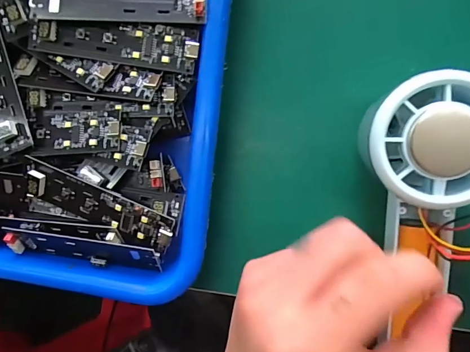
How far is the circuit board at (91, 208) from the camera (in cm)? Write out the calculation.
Endpoints: (26, 172), (171, 238)
True size ~ 8.7 cm
Size in pixels = sqrt((171 - 26)**2 + (238 - 172)**2) = 159 px
Focal length ~ 370 px
Distance from the camera = focal length * true size / size in pixels = 370 * 8.7 / 159 = 20.2 cm
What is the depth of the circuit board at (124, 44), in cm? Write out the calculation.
Endpoints: (31, 27), (199, 51)
True size ~ 9.2 cm
Size in pixels = sqrt((199 - 31)**2 + (51 - 27)**2) = 170 px
Distance from the camera = focal length * true size / size in pixels = 370 * 9.2 / 170 = 20.0 cm
